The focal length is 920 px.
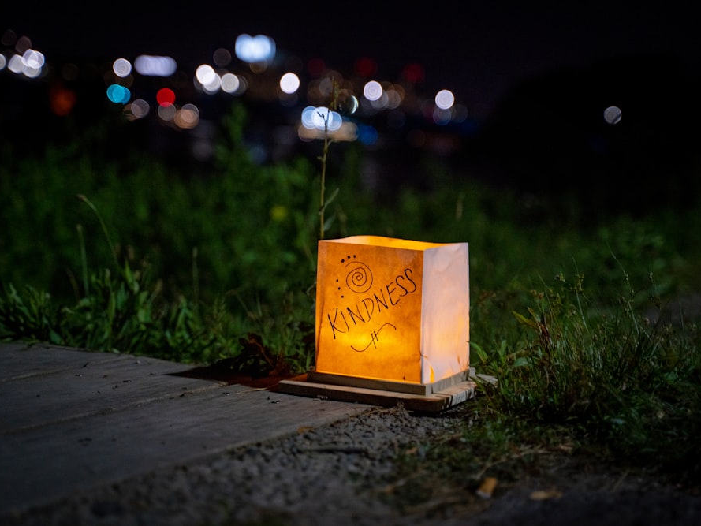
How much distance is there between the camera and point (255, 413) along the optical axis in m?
3.35

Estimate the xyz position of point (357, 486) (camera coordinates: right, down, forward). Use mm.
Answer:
(20, 631, 2606)

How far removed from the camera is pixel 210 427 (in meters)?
3.13

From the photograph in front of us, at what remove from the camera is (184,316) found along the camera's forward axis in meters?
4.95

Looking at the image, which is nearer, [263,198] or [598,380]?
[598,380]

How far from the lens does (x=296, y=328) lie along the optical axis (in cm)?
457

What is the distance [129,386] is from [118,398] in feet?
0.72

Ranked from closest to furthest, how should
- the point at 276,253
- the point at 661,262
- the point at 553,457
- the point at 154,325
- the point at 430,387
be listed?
the point at 553,457 → the point at 430,387 → the point at 154,325 → the point at 276,253 → the point at 661,262

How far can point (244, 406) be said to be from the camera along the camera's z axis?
3.46 metres

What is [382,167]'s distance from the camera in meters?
28.8

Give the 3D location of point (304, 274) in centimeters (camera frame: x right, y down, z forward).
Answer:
(-26, 7, 525)

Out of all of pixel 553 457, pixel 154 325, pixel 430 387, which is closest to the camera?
pixel 553 457

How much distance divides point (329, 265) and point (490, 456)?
117cm

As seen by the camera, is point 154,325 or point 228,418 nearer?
point 228,418

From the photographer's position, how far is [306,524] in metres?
2.29

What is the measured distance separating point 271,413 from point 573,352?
114 cm

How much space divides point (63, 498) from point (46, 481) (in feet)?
0.53

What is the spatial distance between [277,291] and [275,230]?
0.71m

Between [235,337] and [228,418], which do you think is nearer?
[228,418]

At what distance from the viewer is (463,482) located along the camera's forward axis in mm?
2677

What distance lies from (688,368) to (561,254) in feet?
17.8

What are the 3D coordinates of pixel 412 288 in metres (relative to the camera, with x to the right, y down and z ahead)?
(0.24, 0.10, 3.51)

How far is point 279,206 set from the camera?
677cm
